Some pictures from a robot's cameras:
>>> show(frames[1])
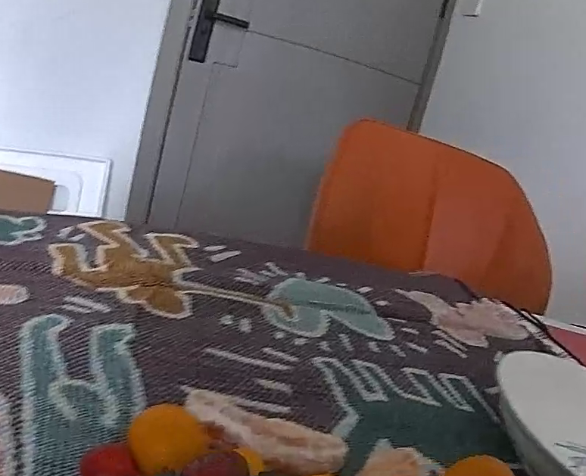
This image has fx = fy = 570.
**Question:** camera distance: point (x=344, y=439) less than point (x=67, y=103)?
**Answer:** yep

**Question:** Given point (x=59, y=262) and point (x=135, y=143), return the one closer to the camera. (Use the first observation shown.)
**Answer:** point (x=59, y=262)

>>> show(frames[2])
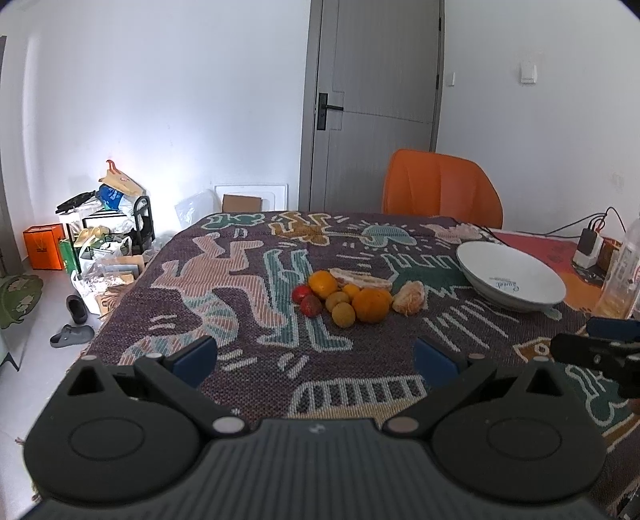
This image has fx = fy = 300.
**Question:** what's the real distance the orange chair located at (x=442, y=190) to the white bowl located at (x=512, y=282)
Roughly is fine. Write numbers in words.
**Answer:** sixty-one centimetres

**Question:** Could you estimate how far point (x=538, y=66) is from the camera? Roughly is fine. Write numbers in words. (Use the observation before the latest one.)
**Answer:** one hundred thirty-six centimetres

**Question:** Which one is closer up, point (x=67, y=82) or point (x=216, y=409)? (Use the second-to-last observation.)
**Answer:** point (x=216, y=409)

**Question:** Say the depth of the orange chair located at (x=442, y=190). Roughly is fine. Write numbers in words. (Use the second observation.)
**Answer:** ninety-five centimetres

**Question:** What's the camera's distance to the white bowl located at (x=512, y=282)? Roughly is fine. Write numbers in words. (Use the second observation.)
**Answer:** forty-two centimetres

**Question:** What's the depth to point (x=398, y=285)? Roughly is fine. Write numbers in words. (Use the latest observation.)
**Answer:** forty centimetres

